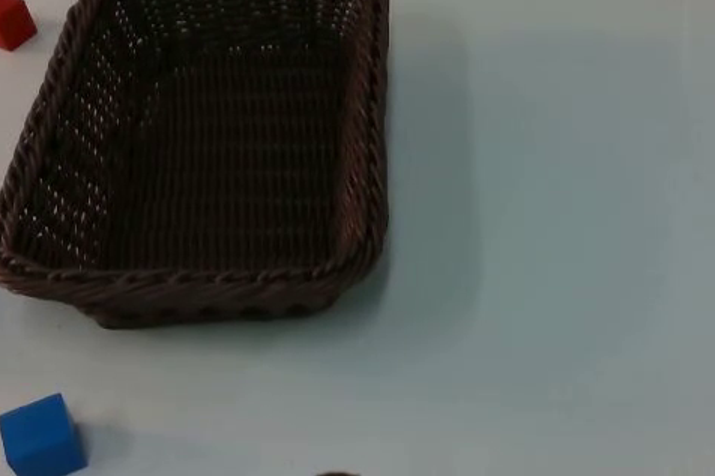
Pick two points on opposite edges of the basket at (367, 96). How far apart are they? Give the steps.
Physical span ~ 19.1 cm
Edge pixels: (20, 135), (385, 137)
Apparent span = sqrt((385 - 20)**2 + (137 - 135)**2) = 365 px
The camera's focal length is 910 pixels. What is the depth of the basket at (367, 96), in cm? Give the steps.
Distance = focal length * physical span / apparent span = 910 * 19.1 / 365 = 47.6 cm
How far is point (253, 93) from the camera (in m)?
0.604
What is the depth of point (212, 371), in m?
0.470
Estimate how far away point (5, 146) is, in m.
0.589
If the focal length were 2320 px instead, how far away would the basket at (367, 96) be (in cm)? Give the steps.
Distance = focal length * physical span / apparent span = 2320 * 19.1 / 365 = 121.4 cm
